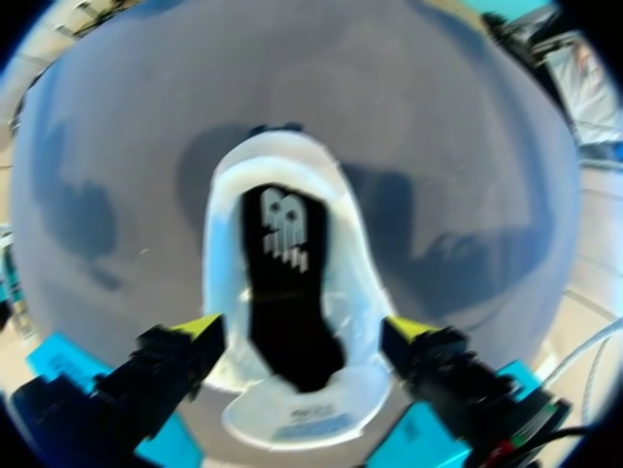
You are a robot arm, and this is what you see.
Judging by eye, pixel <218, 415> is 9.2 inches from the camera.
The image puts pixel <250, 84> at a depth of 6.5 inches.
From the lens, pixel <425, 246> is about 8.1 inches away.
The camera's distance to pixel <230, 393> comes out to 8.8 inches.
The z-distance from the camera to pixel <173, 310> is 7.8 inches.
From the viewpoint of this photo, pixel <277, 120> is 6.9 inches away.
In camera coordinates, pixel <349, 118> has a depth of 7.0 inches.
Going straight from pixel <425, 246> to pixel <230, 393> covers 12.0 inches.
